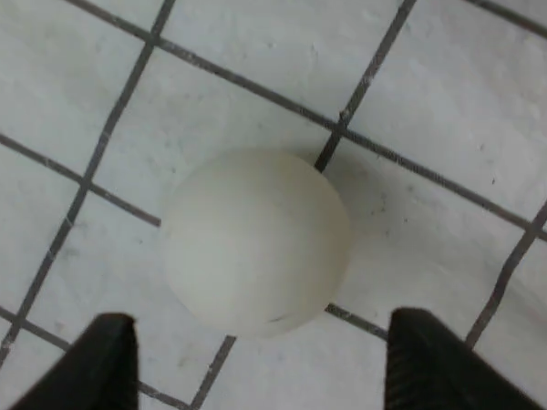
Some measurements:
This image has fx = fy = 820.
Q: For a 9 cm opening, is the table tennis ball at pixel (254,227) narrow enough? (yes/no)
A: yes
